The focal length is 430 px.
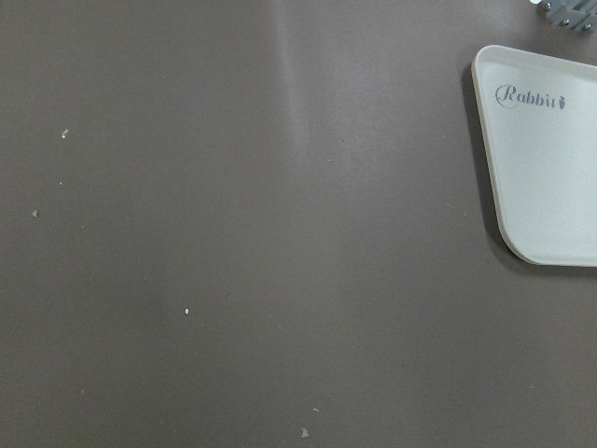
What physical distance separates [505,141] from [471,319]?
0.576 feet

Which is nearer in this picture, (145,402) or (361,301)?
(145,402)

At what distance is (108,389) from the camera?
0.837 feet

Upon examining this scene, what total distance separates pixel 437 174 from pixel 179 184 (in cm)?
21.5

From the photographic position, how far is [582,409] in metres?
0.34

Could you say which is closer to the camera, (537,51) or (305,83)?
(305,83)

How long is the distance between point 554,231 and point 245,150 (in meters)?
0.28

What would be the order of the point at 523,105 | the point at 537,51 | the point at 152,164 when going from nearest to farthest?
the point at 152,164, the point at 523,105, the point at 537,51

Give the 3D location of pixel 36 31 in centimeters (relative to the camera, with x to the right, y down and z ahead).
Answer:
(-19.0, -14.1, 31.2)

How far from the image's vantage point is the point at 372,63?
0.39 m

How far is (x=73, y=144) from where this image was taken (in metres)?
0.29

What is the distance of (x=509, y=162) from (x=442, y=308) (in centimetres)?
16.0

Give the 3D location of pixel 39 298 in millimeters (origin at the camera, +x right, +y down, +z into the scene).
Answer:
(-156, 43, 260)

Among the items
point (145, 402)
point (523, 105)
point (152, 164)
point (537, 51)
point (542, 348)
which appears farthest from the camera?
point (537, 51)

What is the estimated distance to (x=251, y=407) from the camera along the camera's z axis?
0.27 m

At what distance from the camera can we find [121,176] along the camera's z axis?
0.30 metres

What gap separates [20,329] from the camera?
9.94 inches

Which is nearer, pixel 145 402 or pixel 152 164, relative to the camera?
pixel 145 402

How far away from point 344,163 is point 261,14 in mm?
151

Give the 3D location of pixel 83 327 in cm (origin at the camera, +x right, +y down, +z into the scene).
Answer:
(-13.0, 6.1, 26.2)

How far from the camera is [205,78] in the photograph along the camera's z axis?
1.109 ft

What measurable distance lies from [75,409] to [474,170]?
1.152 ft

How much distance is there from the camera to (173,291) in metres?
0.28
